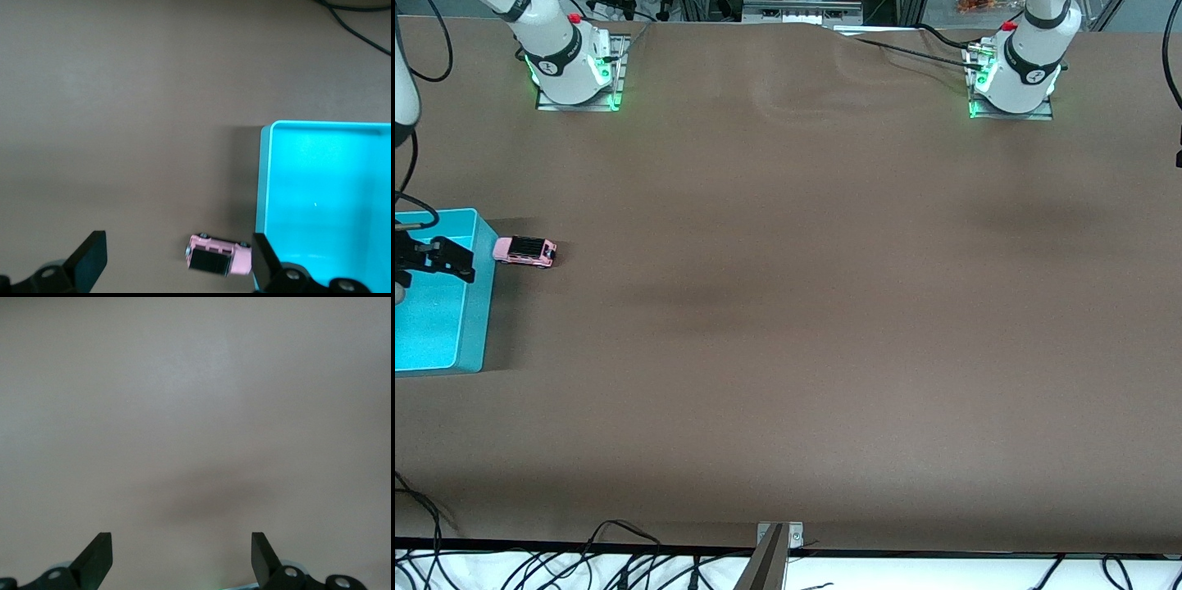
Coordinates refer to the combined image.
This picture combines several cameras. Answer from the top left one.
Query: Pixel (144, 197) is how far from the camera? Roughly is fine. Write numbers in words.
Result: forty-eight centimetres
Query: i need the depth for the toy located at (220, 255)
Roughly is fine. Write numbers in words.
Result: forty-four centimetres
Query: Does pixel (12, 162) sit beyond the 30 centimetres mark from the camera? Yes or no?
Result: yes
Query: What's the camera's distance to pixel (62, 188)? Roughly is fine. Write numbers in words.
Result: forty-eight centimetres
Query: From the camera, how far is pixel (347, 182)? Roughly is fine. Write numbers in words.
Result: forty-six centimetres
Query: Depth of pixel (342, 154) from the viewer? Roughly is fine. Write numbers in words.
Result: forty-six centimetres
